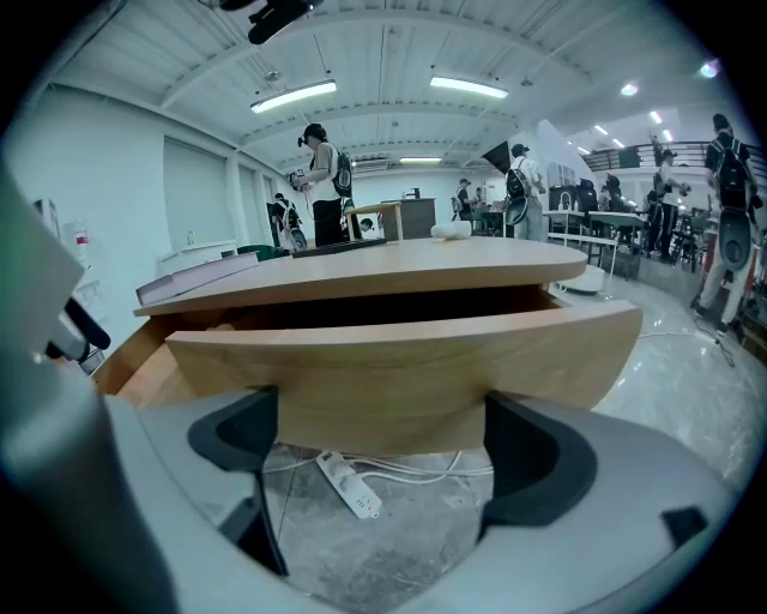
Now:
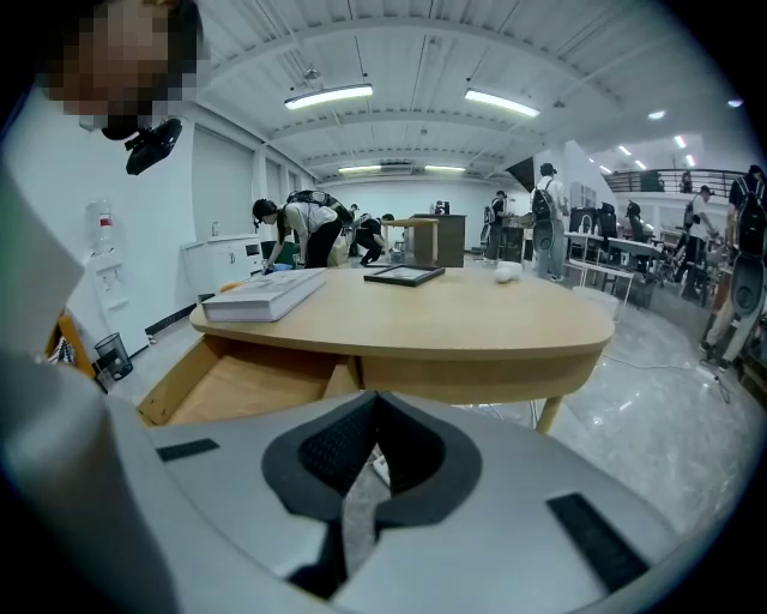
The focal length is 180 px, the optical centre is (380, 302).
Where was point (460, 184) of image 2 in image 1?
[438, 174]
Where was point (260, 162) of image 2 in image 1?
[233, 169]
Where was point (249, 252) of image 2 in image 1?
[226, 259]
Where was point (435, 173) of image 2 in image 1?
[411, 165]
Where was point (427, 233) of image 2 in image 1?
[392, 218]
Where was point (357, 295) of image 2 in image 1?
[268, 267]
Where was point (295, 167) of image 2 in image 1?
[269, 171]
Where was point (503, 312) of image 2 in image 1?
[410, 253]
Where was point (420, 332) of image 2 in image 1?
[274, 278]
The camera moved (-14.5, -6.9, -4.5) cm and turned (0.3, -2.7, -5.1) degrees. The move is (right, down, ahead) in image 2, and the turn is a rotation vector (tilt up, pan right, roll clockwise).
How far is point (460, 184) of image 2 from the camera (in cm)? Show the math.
Same point in image 1: (438, 174)
Lens distortion: too large to triangulate
Depth by eye ≈ 457.1 cm
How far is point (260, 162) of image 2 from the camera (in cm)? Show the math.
Same point in image 1: (233, 169)
Lens distortion: too large to triangulate
Depth by eye ≈ 257.7 cm
